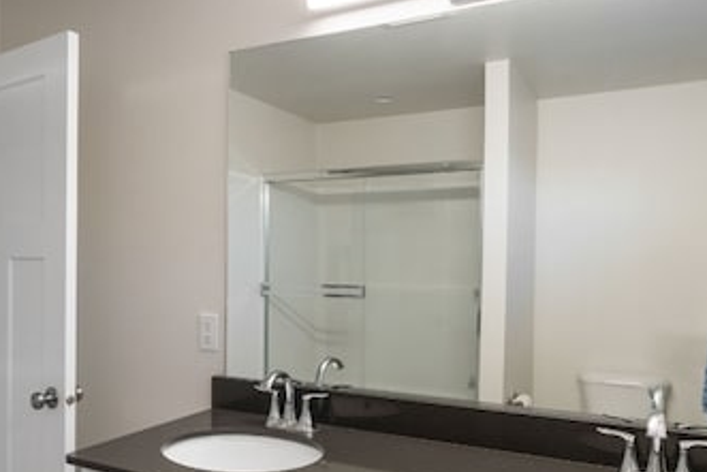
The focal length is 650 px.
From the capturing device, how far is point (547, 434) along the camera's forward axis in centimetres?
145

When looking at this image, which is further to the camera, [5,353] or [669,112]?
[5,353]

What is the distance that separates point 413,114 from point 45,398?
49.9 inches

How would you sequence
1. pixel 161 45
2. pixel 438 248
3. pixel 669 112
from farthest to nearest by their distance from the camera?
pixel 161 45
pixel 438 248
pixel 669 112

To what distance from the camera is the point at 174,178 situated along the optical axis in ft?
6.72

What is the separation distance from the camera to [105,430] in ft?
7.00

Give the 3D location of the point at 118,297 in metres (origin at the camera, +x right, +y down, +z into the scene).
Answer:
(-0.79, 0.21, 2.14)

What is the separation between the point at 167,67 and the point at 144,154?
287 mm

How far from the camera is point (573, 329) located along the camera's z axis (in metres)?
1.49

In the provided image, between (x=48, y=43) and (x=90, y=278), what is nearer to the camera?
(x=48, y=43)

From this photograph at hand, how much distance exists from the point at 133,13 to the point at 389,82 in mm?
979

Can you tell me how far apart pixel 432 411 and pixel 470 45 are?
90cm

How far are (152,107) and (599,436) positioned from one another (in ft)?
5.28

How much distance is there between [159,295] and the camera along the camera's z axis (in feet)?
6.75

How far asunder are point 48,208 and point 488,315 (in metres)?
1.25

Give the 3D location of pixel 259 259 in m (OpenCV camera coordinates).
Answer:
(-0.28, 0.07, 1.94)

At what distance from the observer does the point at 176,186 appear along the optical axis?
2.04m

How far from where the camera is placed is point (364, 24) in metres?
1.75

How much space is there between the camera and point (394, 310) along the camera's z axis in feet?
5.74

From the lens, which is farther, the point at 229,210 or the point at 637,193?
the point at 229,210

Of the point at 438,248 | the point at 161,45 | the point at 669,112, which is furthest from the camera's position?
the point at 161,45

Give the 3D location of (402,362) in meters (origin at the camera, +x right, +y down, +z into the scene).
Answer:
(0.13, 0.34, 1.72)

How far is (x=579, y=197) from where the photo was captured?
58.4 inches
